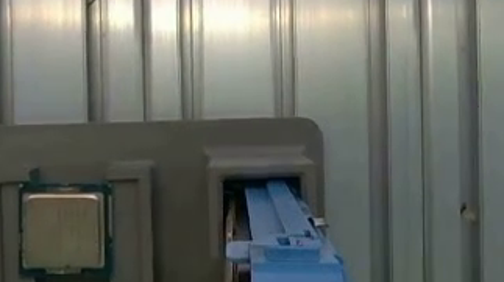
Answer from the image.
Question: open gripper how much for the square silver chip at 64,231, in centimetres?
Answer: 3.2

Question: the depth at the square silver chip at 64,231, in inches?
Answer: 9.5

